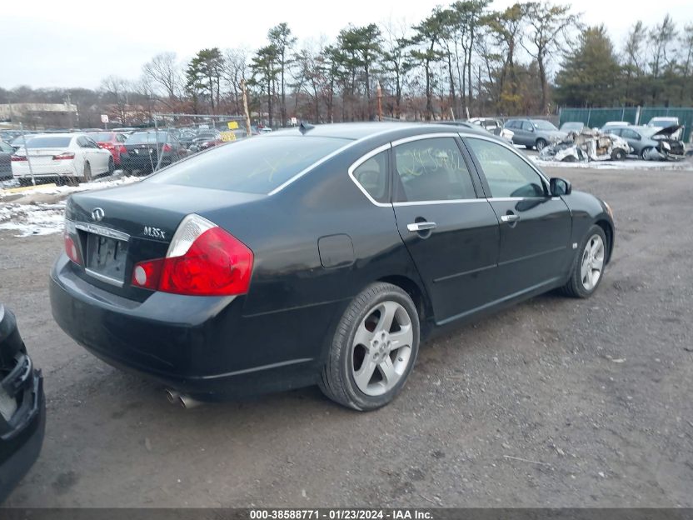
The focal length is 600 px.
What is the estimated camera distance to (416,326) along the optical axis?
3.60 metres

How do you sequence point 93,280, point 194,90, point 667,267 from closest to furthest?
point 93,280
point 667,267
point 194,90

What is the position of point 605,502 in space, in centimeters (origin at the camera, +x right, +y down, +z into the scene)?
(116, 108, 268)

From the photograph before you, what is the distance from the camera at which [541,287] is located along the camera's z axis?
4.77m

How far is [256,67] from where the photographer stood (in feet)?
140

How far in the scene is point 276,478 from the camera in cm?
283

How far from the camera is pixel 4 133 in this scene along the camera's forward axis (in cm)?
2491

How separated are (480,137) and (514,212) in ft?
1.96

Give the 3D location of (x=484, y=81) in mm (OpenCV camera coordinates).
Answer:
(12925, -16749, 56086)

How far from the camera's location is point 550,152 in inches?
961

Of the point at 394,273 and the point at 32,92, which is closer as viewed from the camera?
the point at 394,273

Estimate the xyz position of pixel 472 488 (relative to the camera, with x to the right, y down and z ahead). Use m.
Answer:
(0.58, 1.06, 2.77)

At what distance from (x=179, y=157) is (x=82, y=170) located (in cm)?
244

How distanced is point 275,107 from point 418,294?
4056 cm

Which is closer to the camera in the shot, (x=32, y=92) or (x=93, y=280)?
(x=93, y=280)

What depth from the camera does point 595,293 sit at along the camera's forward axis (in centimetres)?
565

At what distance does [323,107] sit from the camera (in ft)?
113

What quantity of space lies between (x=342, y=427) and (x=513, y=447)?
2.96 feet

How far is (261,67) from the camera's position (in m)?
42.4

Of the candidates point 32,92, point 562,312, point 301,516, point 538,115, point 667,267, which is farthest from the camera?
point 538,115

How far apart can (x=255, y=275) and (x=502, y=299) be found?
220cm

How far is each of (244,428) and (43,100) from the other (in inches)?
1548

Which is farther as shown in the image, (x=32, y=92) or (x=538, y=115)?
(x=538, y=115)
